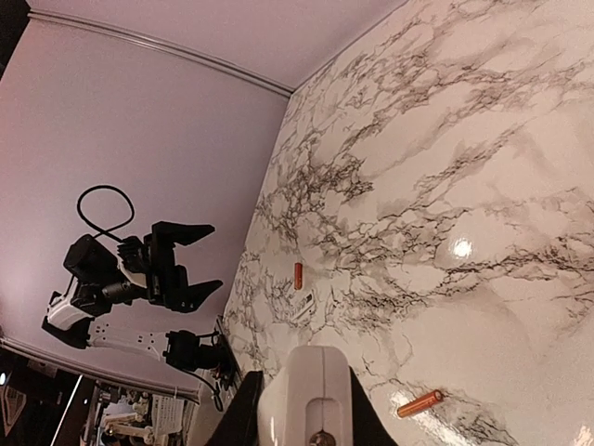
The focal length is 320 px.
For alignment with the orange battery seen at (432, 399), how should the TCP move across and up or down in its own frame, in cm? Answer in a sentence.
Aligning the claw with the orange battery seen at (432, 399) in gripper coordinates takes 10.4 centimeters to the right and 11.8 centimeters down.
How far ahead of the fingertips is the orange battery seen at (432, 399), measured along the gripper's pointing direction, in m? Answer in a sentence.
The axial distance from the jaws to the orange battery seen at (432, 399) is 0.055 meters.
